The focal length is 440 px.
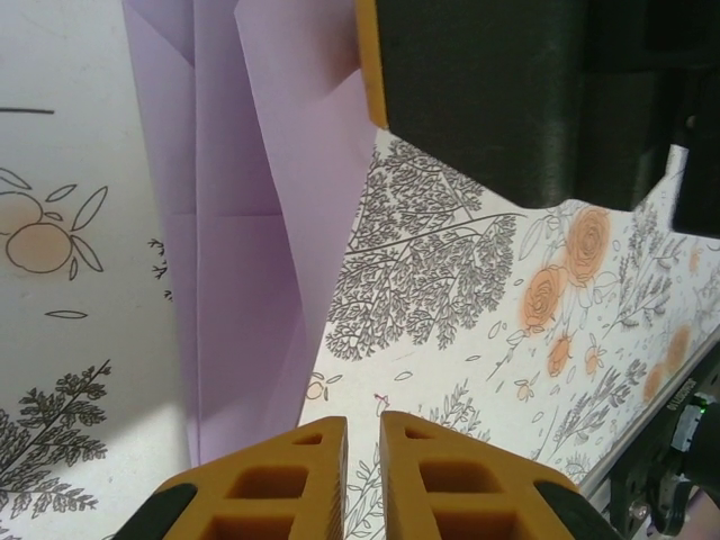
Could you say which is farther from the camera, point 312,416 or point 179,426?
point 312,416

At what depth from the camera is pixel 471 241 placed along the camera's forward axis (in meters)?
0.16

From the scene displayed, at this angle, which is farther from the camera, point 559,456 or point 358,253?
point 559,456

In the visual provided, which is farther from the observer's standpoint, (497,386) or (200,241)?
(497,386)

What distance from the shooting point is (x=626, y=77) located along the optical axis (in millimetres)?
60

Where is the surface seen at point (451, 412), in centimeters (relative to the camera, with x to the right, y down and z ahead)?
(3.7, 5.5, 17.1)

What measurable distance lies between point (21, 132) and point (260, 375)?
7.4 cm

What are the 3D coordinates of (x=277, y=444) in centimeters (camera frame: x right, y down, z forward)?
(-1.3, 3.0, 7.6)

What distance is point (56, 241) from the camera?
85mm

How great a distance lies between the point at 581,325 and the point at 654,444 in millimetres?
152

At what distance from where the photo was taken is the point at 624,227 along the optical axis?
0.753ft

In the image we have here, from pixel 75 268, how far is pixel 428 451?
0.248 ft

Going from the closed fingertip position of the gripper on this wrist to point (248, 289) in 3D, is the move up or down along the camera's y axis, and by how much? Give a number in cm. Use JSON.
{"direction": "up", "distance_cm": 3.0}

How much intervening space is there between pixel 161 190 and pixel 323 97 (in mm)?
44

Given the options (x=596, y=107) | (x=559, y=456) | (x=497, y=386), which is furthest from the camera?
(x=559, y=456)

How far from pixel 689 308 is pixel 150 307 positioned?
0.36m

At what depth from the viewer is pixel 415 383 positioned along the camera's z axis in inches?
6.08

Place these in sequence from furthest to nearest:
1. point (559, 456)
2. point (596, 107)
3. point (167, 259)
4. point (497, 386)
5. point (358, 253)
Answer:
point (559, 456) → point (497, 386) → point (358, 253) → point (167, 259) → point (596, 107)

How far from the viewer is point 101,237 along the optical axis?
8.9 cm

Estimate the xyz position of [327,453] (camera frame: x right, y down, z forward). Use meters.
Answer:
(-0.004, 0.030, 0.073)

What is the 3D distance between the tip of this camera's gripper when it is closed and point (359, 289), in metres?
0.05

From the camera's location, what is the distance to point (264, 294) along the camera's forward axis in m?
0.11

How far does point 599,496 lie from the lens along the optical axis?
0.29 meters

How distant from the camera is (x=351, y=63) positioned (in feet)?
0.36

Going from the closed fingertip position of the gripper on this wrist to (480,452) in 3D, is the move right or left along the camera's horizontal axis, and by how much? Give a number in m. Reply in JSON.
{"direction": "right", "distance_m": 0.019}

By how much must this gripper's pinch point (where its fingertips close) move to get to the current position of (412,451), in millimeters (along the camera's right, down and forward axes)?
(7, -5, -21)

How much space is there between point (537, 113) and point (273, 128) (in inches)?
2.38
